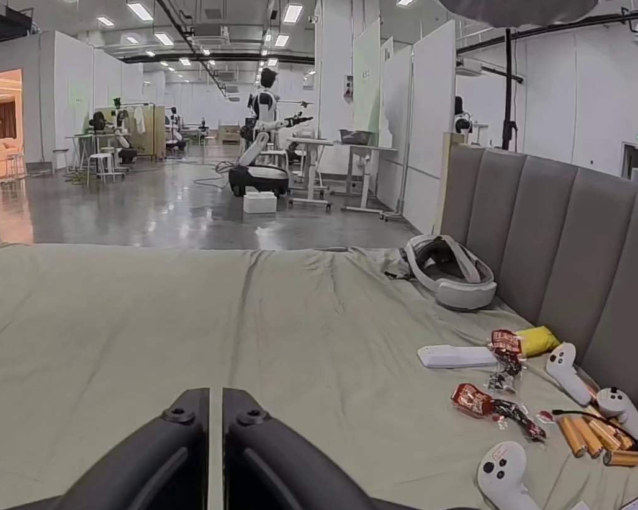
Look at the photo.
which nearer pixel (258,60) vs pixel (69,433) = Pixel (69,433)
depth reading for pixel (91,77) = 568 cm
which farther pixel (277,121) vs pixel (208,77) = Pixel (208,77)
point-to-point distance pixel (100,192)–pixel (91,77) = 380 cm
pixel (100,192) range from camera = 402 cm
pixel (403,144) z distance from camera = 353 cm
range pixel (277,121) to pixel (258,60) = 373 cm
